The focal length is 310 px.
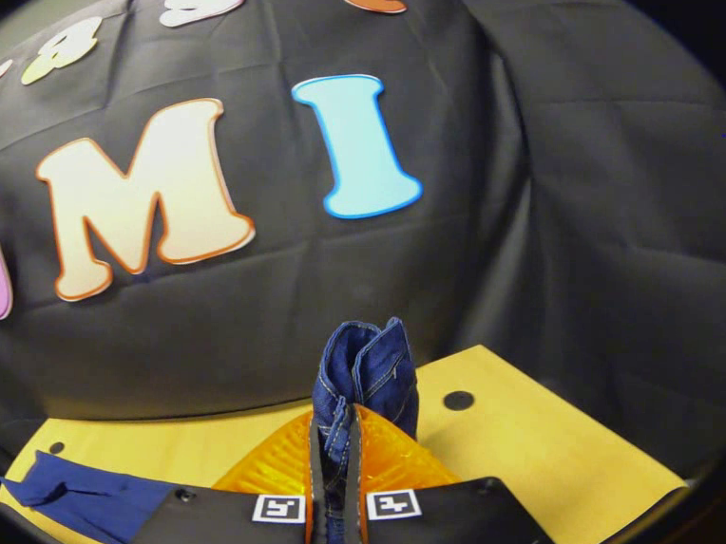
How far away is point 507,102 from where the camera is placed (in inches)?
22.07

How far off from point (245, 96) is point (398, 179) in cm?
30.9

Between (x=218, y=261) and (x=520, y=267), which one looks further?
(x=520, y=267)

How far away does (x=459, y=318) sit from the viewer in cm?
60.7

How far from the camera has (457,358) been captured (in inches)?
22.44

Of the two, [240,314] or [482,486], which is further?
[240,314]

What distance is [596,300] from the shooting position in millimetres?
558

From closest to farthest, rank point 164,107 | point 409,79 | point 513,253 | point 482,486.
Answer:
point 482,486 → point 164,107 → point 409,79 → point 513,253

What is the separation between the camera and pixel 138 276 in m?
0.397

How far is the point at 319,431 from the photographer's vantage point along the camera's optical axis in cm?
11.0

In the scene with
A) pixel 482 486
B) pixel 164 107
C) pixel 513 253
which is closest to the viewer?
pixel 482 486

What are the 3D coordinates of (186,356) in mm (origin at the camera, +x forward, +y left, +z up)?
(446, 302, -167)

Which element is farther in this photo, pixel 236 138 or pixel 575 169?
pixel 575 169

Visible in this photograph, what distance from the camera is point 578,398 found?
612 millimetres

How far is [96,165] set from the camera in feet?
1.100

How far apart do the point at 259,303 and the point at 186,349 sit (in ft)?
0.544

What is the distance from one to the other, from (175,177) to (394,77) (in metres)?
0.447

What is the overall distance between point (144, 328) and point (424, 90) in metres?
0.718

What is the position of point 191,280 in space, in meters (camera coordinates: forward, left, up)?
(0.427, 0.269, -0.015)

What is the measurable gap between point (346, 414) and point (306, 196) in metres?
0.406

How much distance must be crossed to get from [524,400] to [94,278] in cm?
74.9

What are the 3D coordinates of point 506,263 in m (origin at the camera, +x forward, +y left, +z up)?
(0.628, -0.322, 0.022)

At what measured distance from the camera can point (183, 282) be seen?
16.68 inches
